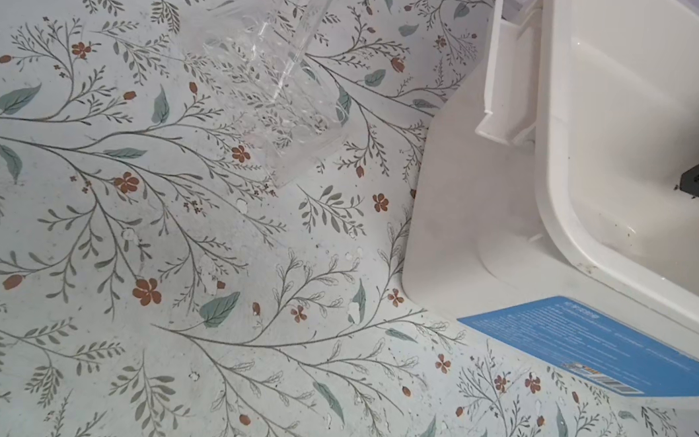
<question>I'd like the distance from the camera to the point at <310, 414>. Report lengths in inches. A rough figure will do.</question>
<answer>12 in.</answer>
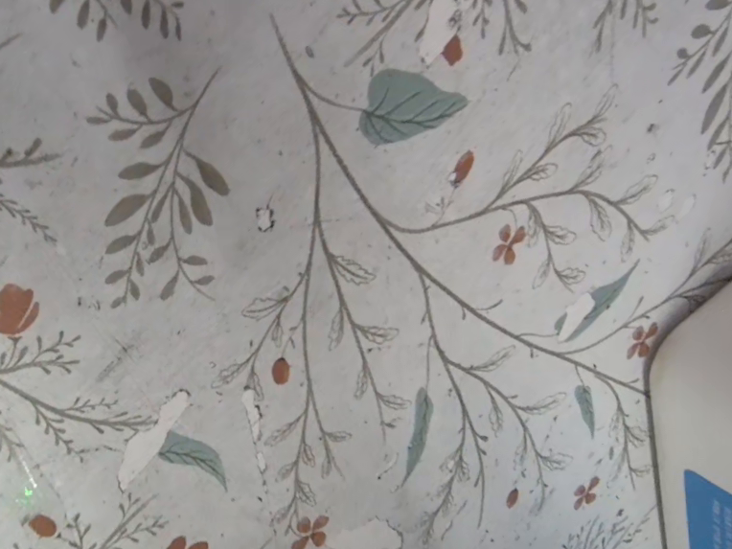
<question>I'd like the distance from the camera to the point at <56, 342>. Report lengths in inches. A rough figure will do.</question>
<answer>5 in.</answer>
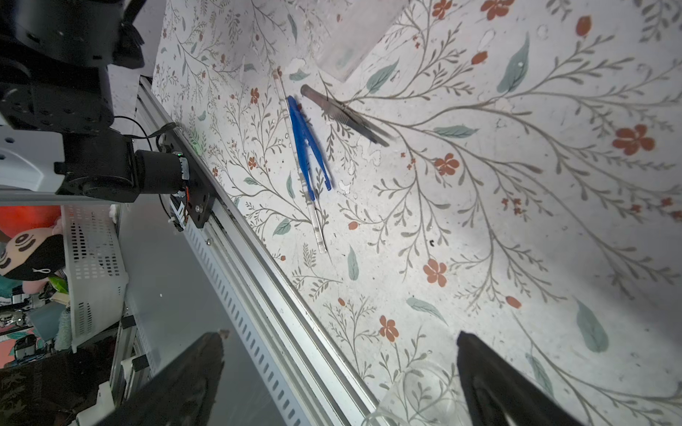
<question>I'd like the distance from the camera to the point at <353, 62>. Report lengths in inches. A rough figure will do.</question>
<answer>8 in.</answer>
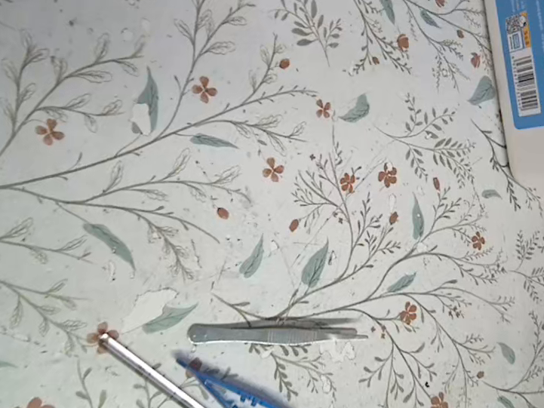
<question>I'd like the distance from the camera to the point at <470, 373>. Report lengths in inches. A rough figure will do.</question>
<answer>16 in.</answer>
